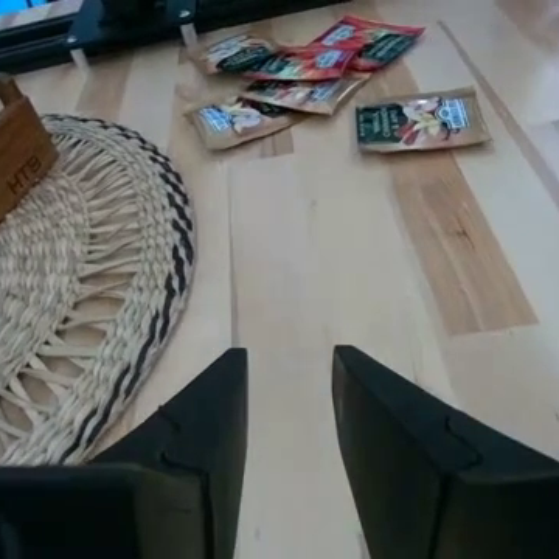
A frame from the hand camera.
* **lateral correction for the red tea sachet located at (314, 62):** right by 4 centimetres
* **forward reach from the gripper tips to the red tea sachet located at (314, 62):** 31 centimetres
* **the red tea sachet located at (314, 62) above/below tool axis (wrist cam):** up by 8 centimetres
